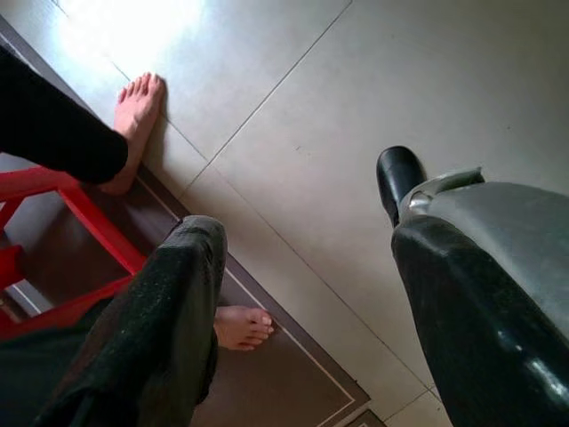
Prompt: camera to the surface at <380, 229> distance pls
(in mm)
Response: 637 mm, roughly.

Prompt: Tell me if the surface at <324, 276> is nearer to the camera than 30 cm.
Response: No

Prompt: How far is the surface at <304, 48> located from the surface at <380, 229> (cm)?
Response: approx 34.6 cm

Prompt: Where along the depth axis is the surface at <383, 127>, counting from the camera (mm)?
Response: I'd say 615 mm.

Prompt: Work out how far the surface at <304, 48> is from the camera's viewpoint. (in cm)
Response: It's 62.7 cm away.

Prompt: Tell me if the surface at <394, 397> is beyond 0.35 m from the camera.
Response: Yes

